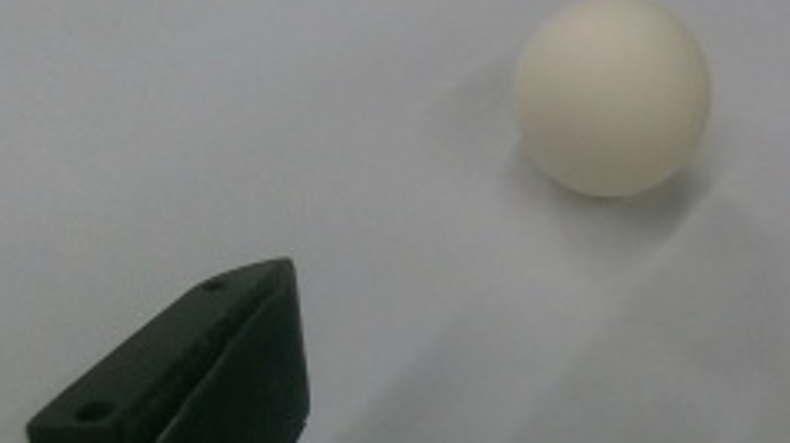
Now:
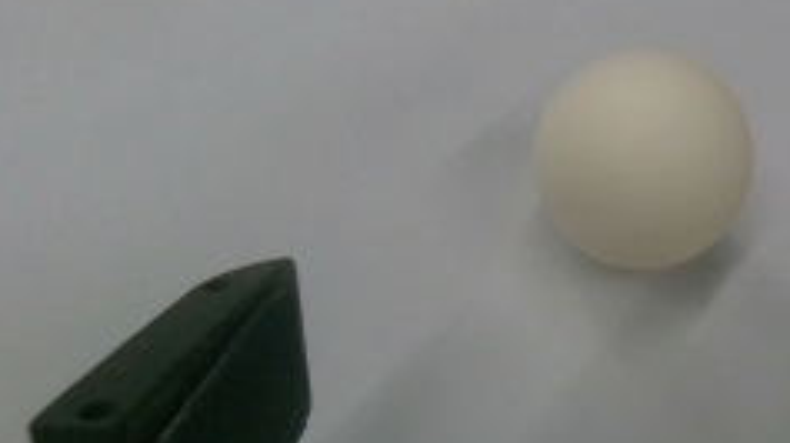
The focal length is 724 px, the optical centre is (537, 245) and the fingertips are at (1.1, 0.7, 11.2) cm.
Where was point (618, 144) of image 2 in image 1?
[589, 77]
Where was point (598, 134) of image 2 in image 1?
[571, 69]
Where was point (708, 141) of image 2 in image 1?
[671, 74]
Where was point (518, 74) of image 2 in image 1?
[500, 32]
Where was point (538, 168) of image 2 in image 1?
[518, 109]
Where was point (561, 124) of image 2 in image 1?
[537, 64]
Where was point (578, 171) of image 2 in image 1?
[553, 105]
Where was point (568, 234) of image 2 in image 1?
[547, 169]
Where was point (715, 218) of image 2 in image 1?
[679, 146]
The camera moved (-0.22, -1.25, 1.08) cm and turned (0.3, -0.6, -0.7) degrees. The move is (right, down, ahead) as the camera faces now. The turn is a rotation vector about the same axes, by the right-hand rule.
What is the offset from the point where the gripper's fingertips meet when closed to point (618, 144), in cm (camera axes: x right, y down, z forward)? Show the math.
Match in image 1: (589, 77)
Lens distortion: small
Without the rotation = (589, 77) rotated by (-0.3, 0.6, 0.7) degrees = (599, 82)
Shift in y = 82 - 144 = -62 px
Pixels from centre = 82 - 245 = -163 px
Depth = (focal length · move down - pixels from centre · move ahead) / shift = (724 · (-1.25) - (-163) · 1.08) / (-62) = (-905 - (-176.04)) / (-62) = -728.96 / (-62) = 11.8 cm
Right of the camera = (x - centre x) · depth / focal length = (618 - 537) · 11.8 / 724 = 1.3 cm
Down from the camera = (y - centre y) · depth / focal length = (144 - 245) · 11.8 / 724 = -1.6 cm
Offset = (right, down, depth) - fingertips = (1.3, -1.6, 11.8) - (1.1, 0.7, 11.2) = (0.2, -2.3, 0.6) cm
Between the fingers? no
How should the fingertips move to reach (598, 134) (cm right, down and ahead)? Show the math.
Match in image 1: (571, 69)
Lens distortion: small
Without the rotation = (571, 69) rotated by (-0.3, 0.6, 0.7) degrees = (581, 73)
Shift in y = 73 - 134 = -61 px
Pixels from centre = 73 - 245 = -172 px
Depth = (focal length · move down - pixels from centre · move ahead) / shift = (724 · (-1.25) - (-172) · 1.08) / (-61) = (-905 - (-185.76)) / (-61) = -719.24 / (-61) = 11.8 cm
Right of the camera = (x - centre x) · depth / focal length = (598 - 537) · 11.8 / 724 = 1.0 cm
Down from the camera = (y - centre y) · depth / focal length = (134 - 245) · 11.8 / 724 = -1.8 cm
Offset = (right, down, depth) - fingertips = (1.0, -1.8, 11.8) - (1.1, 0.7, 11.2) = (-0.1, -2.5, 0.6) cm
Between the fingers? no
